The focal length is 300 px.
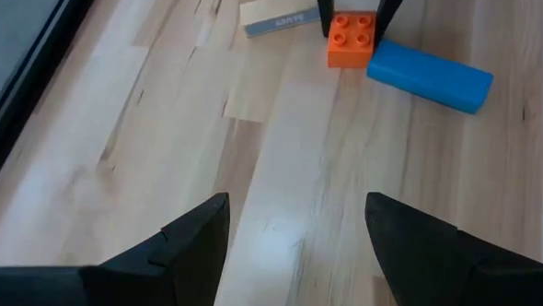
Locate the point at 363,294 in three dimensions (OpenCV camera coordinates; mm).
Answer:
(54, 83, 174)

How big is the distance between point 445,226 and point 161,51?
0.27 metres

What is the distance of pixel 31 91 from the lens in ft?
0.90

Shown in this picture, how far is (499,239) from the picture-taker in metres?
0.17

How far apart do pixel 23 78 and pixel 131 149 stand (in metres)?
0.13

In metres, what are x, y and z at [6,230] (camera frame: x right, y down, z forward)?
(-0.214, 0.063, 0.236)

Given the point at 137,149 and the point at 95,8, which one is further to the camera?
the point at 95,8

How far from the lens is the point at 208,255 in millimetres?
80

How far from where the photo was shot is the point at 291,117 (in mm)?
222

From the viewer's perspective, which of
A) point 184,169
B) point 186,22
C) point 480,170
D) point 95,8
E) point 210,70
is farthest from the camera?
point 95,8

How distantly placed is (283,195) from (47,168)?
205 millimetres

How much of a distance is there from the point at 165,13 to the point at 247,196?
7.94 inches

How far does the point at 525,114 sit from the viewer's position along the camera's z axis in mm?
191

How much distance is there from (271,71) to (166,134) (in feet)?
0.32

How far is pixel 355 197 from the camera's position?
0.635ft

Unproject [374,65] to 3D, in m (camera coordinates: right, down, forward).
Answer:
(0.071, -0.061, 0.208)

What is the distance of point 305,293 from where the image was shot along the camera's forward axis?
0.18m

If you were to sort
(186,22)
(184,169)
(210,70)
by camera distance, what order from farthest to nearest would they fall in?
(186,22)
(210,70)
(184,169)

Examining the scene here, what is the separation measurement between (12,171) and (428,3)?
1.229 feet

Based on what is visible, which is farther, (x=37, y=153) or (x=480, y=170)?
(x=37, y=153)

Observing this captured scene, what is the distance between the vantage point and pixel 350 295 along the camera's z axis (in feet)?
0.57

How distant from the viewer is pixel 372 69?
209 millimetres

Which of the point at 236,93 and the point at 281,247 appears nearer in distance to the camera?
the point at 281,247
